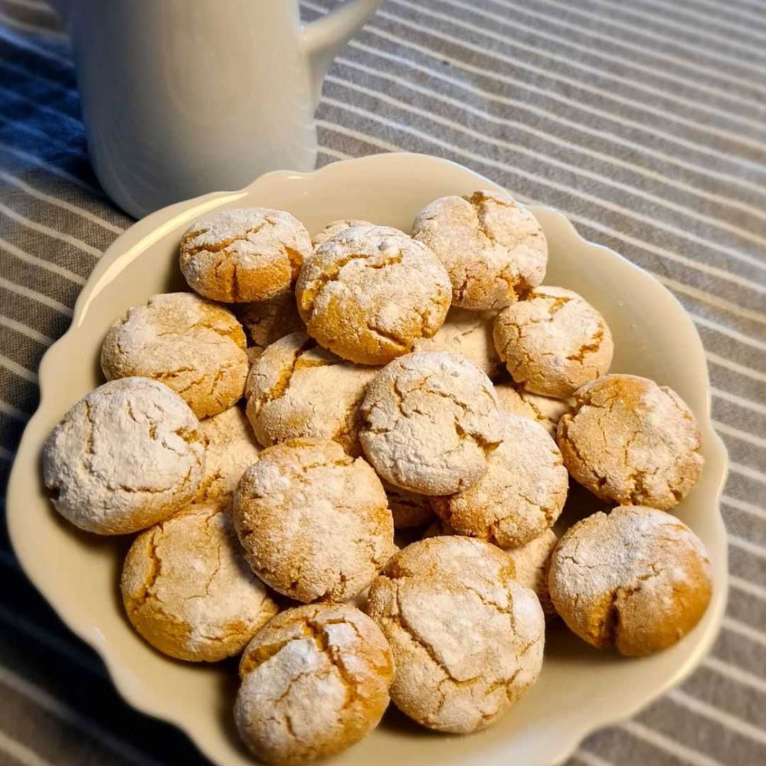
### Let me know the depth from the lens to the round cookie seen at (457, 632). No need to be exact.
30 cm

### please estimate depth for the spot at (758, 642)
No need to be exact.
36 cm

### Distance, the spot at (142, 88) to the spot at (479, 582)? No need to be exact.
18 cm

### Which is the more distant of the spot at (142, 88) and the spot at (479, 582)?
the spot at (142, 88)

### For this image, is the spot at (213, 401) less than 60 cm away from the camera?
yes

